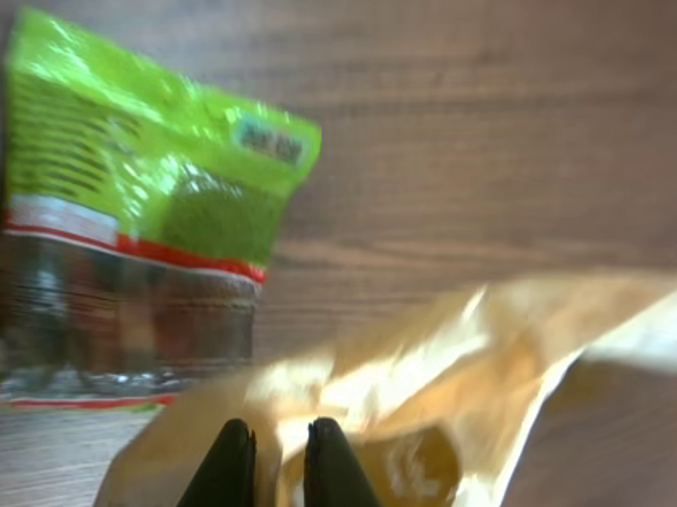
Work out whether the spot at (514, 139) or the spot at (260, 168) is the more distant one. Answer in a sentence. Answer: As for the spot at (514, 139) and the spot at (260, 168), the farther away is the spot at (514, 139).
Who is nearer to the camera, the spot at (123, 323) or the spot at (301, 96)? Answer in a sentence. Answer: The nearer to the camera, of the spot at (123, 323) and the spot at (301, 96), is the spot at (123, 323).
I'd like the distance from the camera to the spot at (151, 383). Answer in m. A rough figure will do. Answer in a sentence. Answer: In camera coordinates, the spot at (151, 383) has a depth of 0.25 meters.
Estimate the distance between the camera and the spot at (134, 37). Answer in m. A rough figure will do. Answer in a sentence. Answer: The spot at (134, 37) has a depth from the camera of 0.23 meters.
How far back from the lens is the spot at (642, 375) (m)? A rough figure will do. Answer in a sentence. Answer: The picture puts the spot at (642, 375) at a depth of 0.52 meters.
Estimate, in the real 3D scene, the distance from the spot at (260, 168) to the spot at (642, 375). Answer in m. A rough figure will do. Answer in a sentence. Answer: The vector from the spot at (260, 168) to the spot at (642, 375) has a length of 0.45 meters.
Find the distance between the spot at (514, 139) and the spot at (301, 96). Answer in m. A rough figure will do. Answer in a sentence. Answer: The distance of the spot at (514, 139) from the spot at (301, 96) is about 0.16 meters.
